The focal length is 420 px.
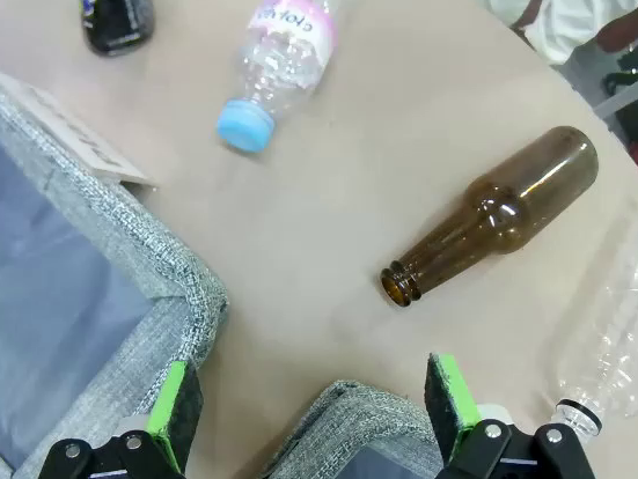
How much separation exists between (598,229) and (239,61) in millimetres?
319

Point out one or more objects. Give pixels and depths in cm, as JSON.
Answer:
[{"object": "dark can", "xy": [117, 12], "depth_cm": 21.8}]

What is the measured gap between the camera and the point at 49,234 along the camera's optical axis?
0.725ft

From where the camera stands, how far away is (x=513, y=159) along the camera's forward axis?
255 millimetres

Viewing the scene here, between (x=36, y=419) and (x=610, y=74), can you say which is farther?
(x=610, y=74)

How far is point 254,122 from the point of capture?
0.23 metres

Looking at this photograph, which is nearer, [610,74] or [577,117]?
[577,117]

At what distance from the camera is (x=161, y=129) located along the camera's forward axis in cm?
25.5

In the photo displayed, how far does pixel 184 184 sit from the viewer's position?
0.25 metres

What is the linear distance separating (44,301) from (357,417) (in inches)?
7.56

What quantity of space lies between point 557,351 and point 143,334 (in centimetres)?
29.3

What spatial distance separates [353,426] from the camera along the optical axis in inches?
6.63

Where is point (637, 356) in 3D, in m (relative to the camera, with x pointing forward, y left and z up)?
(0.299, -0.297, -0.104)

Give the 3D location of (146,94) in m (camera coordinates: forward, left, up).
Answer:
(0.257, 0.115, 0.100)

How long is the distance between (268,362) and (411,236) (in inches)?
4.82

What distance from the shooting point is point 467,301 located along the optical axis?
0.27m

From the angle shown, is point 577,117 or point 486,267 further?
point 577,117

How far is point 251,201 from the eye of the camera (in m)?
0.26
